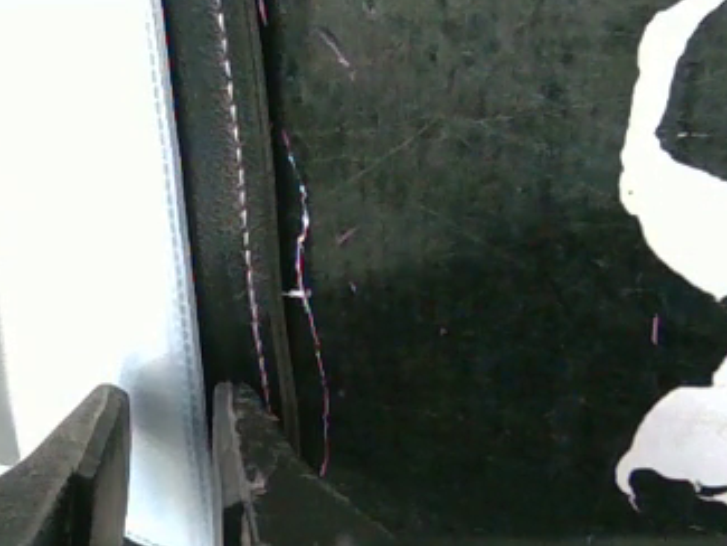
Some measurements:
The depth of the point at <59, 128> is 5.3 inches.
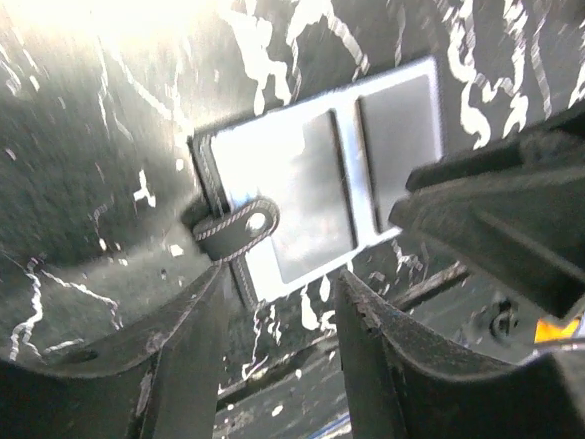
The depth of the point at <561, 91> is 13.0 inches.
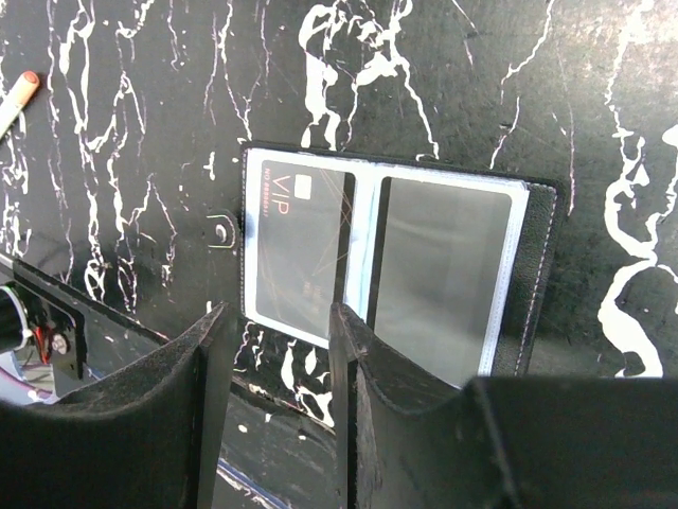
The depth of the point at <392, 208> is 7.9 inches.
